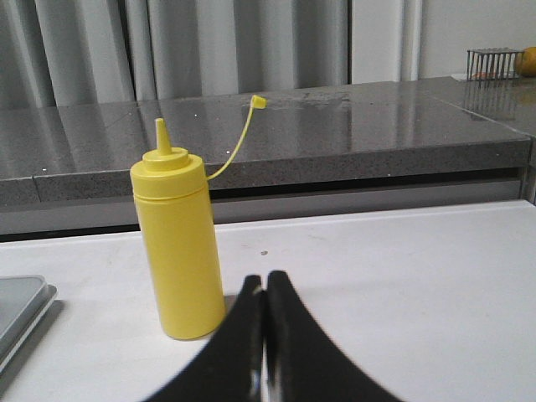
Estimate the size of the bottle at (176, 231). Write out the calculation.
Physical size: about 20.1 cm
Endpoints: (159, 118), (193, 338)
Size in pixels = sqrt((193 - 159)^2 + (338 - 118)^2) = 223 px
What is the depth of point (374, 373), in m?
0.33
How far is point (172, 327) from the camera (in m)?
0.38
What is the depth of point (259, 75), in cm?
118.0
